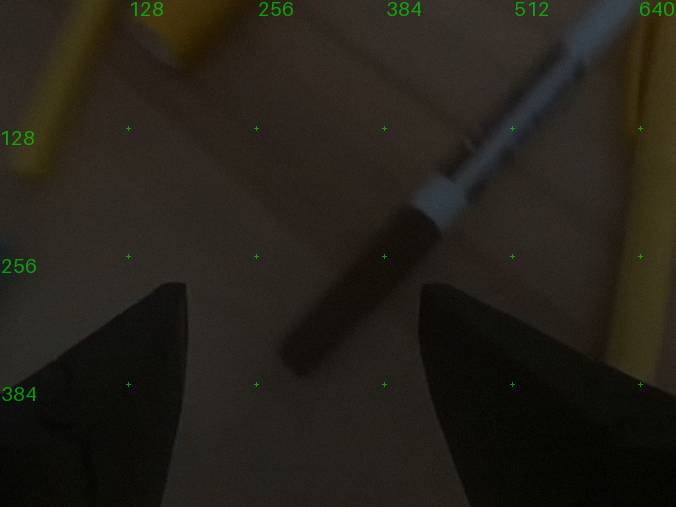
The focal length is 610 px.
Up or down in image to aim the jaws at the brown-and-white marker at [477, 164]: Up.
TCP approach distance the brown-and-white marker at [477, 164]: 49 mm.
